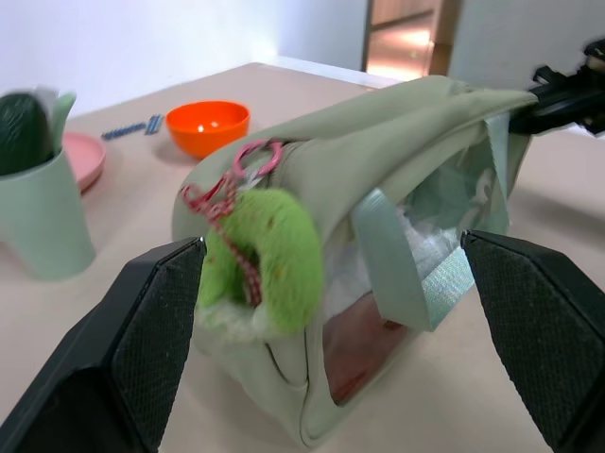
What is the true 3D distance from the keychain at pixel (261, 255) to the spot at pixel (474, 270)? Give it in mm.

71 mm.

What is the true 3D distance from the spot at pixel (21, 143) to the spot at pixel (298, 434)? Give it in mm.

258 mm.

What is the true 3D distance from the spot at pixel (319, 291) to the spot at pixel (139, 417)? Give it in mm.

81 mm.

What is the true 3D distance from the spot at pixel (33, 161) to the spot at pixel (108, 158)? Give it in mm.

250 mm.

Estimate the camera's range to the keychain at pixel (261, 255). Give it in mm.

136 mm.

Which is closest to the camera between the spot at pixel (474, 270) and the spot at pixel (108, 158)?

The spot at pixel (474, 270).

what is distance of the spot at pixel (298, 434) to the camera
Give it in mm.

185 mm.

